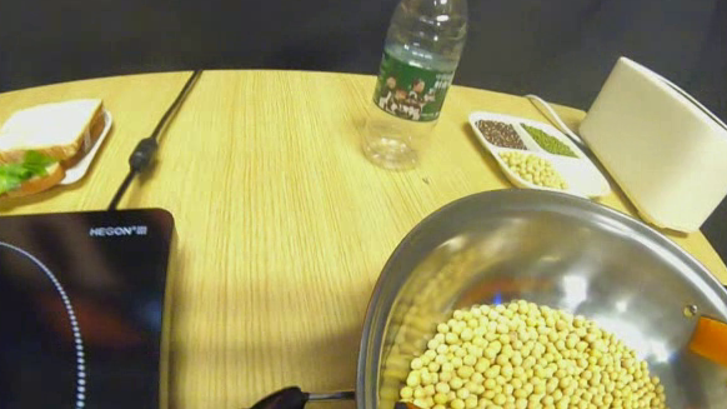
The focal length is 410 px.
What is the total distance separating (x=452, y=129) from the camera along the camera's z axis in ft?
1.50

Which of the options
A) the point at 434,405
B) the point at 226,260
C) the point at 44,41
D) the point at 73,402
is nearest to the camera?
the point at 73,402

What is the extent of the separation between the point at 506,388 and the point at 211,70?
525mm

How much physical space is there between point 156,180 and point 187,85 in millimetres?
195

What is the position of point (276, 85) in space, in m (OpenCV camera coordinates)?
(-0.105, -0.172, 0.476)

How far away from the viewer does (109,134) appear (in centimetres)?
33.7

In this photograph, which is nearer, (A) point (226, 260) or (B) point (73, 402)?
(B) point (73, 402)

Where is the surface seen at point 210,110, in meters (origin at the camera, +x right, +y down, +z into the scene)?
(-0.162, -0.119, 0.400)

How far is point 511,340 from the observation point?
205 mm

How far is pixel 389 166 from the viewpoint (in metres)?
0.36

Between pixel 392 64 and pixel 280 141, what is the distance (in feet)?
0.45

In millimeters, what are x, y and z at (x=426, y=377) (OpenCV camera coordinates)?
(33, 94, 177)

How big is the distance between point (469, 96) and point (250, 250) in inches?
17.34

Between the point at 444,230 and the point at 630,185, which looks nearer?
the point at 444,230

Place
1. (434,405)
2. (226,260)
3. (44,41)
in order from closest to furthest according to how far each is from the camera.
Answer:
1. (434,405)
2. (226,260)
3. (44,41)

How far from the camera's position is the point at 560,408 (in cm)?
16.9

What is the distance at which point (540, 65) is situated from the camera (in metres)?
0.58

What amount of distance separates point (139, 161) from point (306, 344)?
20.3 centimetres

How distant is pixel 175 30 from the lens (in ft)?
1.38

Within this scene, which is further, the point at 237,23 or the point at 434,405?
the point at 237,23

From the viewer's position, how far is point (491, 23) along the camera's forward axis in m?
0.50

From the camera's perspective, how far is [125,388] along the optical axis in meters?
0.13

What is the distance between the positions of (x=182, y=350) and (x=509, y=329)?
0.614 feet
